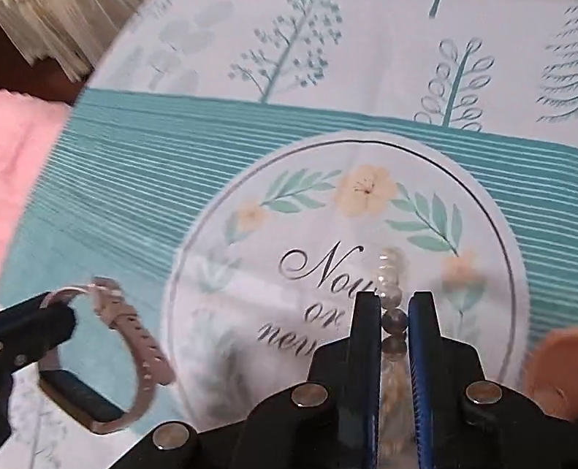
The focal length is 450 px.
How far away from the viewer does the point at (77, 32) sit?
The camera is 136.1 centimeters from the point at (77, 32).

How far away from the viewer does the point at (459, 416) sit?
The camera is 7.3 centimeters from the point at (459, 416).

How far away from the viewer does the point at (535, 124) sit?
The camera is 21.0 centimeters from the point at (535, 124).

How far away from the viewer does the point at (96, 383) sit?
The camera is 27.7 centimeters from the point at (96, 383).

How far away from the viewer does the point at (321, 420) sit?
The camera is 7.6 centimeters from the point at (321, 420).

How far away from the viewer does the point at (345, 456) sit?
The camera is 7.0 centimeters from the point at (345, 456).

